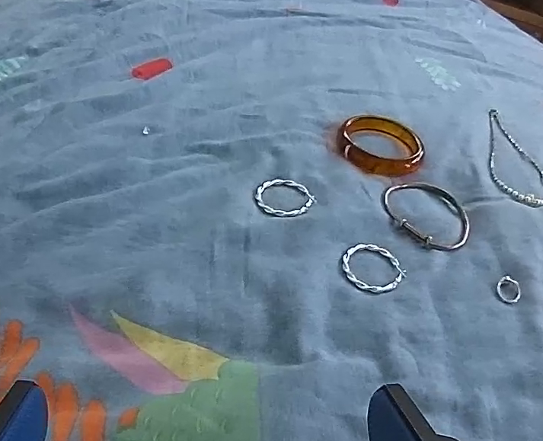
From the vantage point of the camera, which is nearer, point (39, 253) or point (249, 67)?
point (39, 253)

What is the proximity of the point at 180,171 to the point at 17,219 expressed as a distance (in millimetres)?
121

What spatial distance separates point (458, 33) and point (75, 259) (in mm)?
731

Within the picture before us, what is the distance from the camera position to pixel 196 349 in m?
0.236

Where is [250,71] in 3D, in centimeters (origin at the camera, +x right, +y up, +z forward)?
(-1.9, 15.5, 47.4)

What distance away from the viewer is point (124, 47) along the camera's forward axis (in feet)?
1.622

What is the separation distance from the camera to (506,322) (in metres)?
0.276

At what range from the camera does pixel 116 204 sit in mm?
302

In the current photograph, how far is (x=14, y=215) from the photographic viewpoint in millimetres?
282

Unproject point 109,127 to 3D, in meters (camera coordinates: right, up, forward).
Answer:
(-0.133, 0.079, 0.368)

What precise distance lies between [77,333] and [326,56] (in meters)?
0.428

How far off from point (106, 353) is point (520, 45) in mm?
916

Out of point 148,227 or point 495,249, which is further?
point 495,249

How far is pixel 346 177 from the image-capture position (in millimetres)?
356

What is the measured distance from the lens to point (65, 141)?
348mm

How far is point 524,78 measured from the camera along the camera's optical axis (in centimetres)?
62.9

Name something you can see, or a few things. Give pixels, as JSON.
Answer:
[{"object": "beaded necklace", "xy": [516, 163]}, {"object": "amber bangle", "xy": [382, 145]}, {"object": "small ring", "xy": [508, 289]}, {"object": "silver bangle", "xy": [428, 217]}]

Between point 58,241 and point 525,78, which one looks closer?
point 58,241
